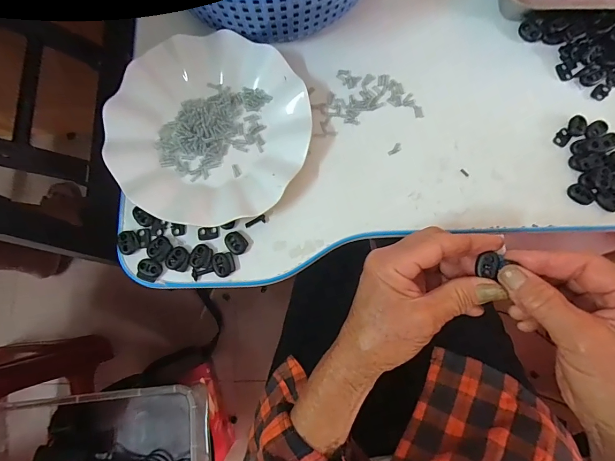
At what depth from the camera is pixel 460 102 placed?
34.7 centimetres

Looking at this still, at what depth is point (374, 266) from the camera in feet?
0.841

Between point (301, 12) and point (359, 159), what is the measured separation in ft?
0.439

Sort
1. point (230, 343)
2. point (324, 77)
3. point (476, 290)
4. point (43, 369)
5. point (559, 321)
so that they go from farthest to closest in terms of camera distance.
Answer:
point (230, 343) > point (43, 369) > point (324, 77) > point (476, 290) > point (559, 321)

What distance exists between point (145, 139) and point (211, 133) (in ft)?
0.205

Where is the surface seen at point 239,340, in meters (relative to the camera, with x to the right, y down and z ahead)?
(-0.183, 0.295, 0.961)

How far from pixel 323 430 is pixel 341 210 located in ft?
0.583

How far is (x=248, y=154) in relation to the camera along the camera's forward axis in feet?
1.094

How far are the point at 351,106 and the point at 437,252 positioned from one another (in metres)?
0.170

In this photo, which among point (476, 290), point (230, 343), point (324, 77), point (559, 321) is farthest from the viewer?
point (230, 343)

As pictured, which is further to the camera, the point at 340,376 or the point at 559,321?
the point at 340,376

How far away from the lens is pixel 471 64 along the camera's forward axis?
0.353m

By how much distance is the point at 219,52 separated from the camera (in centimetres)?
34.6

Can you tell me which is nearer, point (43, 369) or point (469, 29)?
point (469, 29)

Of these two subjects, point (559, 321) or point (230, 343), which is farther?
point (230, 343)

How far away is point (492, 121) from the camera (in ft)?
1.120

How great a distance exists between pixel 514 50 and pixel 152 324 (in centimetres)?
106.0

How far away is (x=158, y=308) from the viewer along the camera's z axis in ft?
3.508

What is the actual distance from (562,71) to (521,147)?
9.1 cm

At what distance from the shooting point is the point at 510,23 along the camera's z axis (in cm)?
36.0

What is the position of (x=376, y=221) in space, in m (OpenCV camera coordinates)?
(0.060, -0.008, 0.320)

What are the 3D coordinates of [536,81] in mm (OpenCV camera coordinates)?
(220, -144, 353)

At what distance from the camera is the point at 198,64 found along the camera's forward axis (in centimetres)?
34.7
